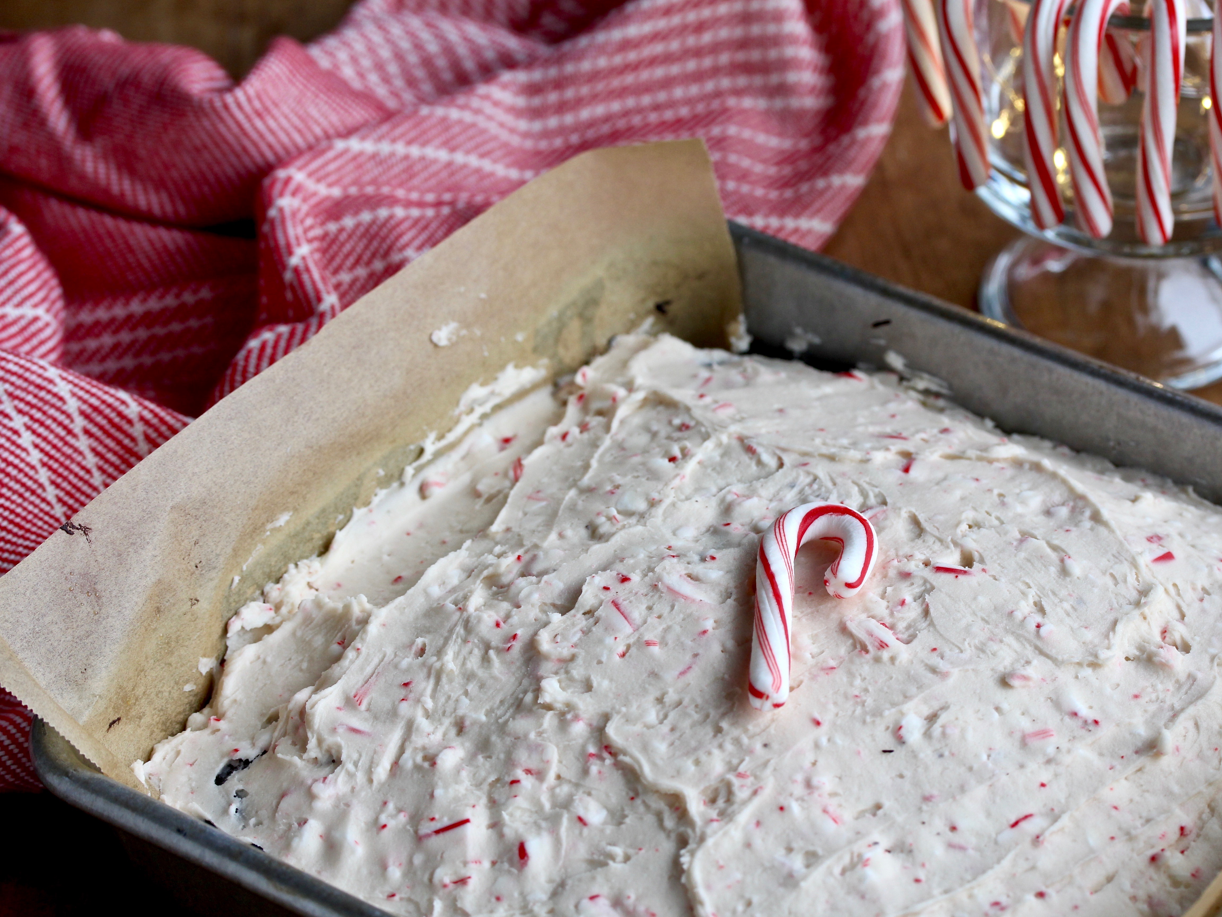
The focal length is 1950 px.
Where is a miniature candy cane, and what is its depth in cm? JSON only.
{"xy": [782, 586], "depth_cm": 42.9}
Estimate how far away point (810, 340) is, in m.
0.534
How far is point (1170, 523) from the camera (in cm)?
46.7
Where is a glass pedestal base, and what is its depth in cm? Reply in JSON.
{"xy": [1138, 308], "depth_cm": 56.8}
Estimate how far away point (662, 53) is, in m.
0.588
